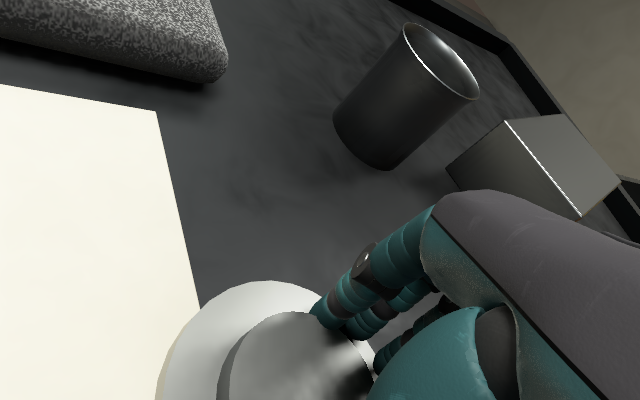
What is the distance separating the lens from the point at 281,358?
0.537 ft

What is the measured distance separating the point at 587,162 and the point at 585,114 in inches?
196.41

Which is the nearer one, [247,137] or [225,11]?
[247,137]

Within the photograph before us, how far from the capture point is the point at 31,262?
0.219 m

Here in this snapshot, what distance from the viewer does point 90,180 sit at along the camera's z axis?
26.2cm

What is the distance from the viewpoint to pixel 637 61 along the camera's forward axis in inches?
177.64

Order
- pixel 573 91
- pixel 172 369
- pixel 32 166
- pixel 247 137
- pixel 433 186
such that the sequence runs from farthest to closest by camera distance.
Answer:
pixel 573 91, pixel 433 186, pixel 247 137, pixel 32 166, pixel 172 369

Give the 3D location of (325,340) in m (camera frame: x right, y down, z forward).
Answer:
(0.002, 0.055, 0.180)

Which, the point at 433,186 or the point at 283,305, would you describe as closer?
the point at 283,305

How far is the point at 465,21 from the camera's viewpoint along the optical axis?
0.919m

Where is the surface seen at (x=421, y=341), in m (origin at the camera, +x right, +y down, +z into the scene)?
(0.019, 0.026, 0.084)

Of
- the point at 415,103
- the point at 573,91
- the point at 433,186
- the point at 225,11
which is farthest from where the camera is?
the point at 573,91

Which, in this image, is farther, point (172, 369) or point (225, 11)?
point (225, 11)

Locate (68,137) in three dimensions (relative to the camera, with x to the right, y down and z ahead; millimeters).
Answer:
(-149, -37, 270)

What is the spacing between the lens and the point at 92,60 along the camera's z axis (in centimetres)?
32.0

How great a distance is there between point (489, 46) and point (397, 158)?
705 millimetres

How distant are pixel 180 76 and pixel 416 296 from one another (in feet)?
0.840

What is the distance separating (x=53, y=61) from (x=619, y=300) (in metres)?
0.338

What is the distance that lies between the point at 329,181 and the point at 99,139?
0.189 m

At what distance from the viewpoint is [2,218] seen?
0.732ft

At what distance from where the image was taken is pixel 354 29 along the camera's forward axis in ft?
2.086

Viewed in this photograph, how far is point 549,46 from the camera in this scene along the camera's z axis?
16.955 ft

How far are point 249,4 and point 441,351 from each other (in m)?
0.494
